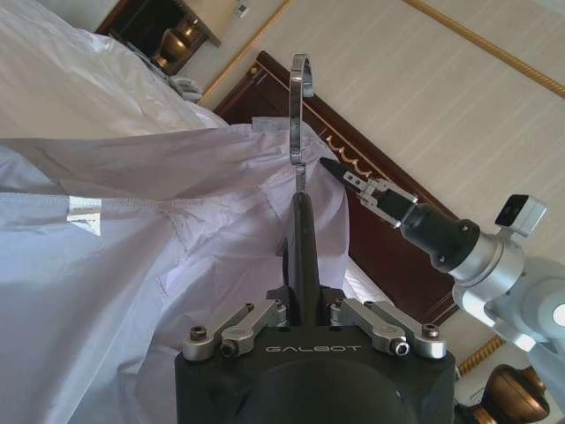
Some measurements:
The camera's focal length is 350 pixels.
Let me know the depth of the surface at column 361, row 100. The depth is 2.09 meters.
Let me know the depth of the surface at column 540, row 59. The depth is 1.76 meters.
Let me know the depth of the surface at column 388, row 56. The depth is 2.07 meters.
Let me know the depth of the surface at column 390, row 197. The depth is 0.38 meters.
